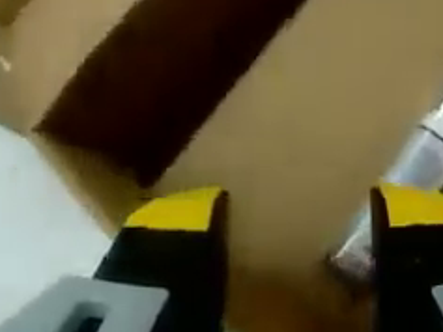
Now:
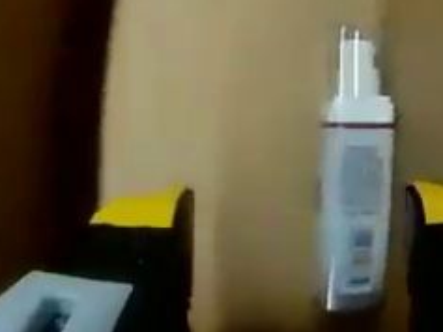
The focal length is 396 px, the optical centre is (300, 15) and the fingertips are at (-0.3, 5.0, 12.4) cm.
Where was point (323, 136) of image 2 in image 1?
[413, 133]
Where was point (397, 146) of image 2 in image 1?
out of view
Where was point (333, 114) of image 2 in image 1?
[428, 122]
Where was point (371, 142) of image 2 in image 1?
[441, 154]
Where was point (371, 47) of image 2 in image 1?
out of view
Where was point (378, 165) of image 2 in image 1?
[437, 171]
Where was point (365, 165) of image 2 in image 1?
[428, 165]
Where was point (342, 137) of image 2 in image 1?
[425, 138]
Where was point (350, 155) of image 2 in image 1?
[422, 153]
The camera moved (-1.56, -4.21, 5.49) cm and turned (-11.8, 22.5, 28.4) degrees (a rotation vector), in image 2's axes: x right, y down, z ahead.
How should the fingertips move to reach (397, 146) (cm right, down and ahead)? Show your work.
Match in image 1: out of view, so can't triangulate
Estimated depth ≈ 14.9 cm
Right of the camera ≈ 3.9 cm
Down from the camera ≈ 5.3 cm
Offset = (right, down, depth) − fingertips = (3.9, 5.3, 14.9) − (-0.3, 5.0, 12.4) = (4.2, 0.3, 2.5) cm
Between the fingers? no
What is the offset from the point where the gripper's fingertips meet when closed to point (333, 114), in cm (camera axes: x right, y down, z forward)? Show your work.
Match in image 1: (428, 122)
Lens distortion: large, but it has little effect on this depth
Corrected for the turn = (428, 122) rotated by (11.8, -22.5, -28.4) degrees = (286, 6)
Parallax in y = 6 − 114 = -108 px
Pixels from centre = 6 − 15 = -9 px
Depth = (focal length × move down − pixels from centre × move ahead) / parallax = (396 × (-4.21) − (-9) × 5.49) / (-108) = (-1667.16 − (-49.41)) / (-108) = -1617.75 / (-108) = 15.0 cm
Right of the camera ≈ 1.3 cm
Down from the camera ≈ 3.9 cm
Offset = (right, down, depth) − fingertips = (1.3, 3.9, 15.0) − (-0.3, 5.0, 12.4) = (1.6, -1.1, 2.6) cm
Between the fingers? no
